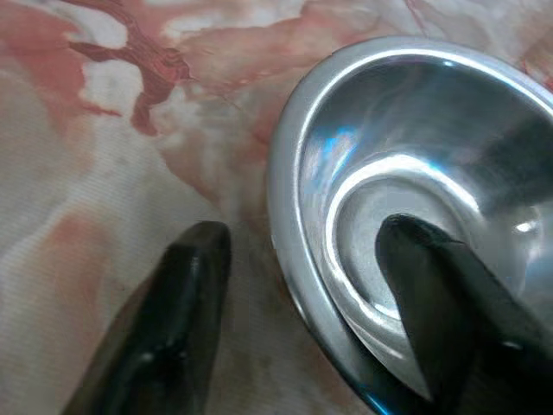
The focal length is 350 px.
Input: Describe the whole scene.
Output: A shiny, silver-coloured metal bowl sits on a surface with a marbled pattern of cream, pink and reddish-brown. Two dark gripper fingers reach in from the bottom of the view, one over the bowl's inside and the other outside its rim. The bowl looks empty and is cut off by the right edge of the photo.
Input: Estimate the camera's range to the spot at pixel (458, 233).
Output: Roughly 15.3 centimetres from the viewpoint.
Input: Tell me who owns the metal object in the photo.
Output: Can't tell from the photo.
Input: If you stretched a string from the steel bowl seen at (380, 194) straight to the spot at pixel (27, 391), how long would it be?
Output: It's about 12.6 centimetres.
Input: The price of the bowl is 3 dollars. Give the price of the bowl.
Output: The bowl's price is 3 dollars.
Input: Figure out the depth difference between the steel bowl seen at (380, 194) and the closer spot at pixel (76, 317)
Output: About 4.7 centimetres.
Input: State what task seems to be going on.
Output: The gripper seems to be grasping or releasing a metal bowl by its rim.
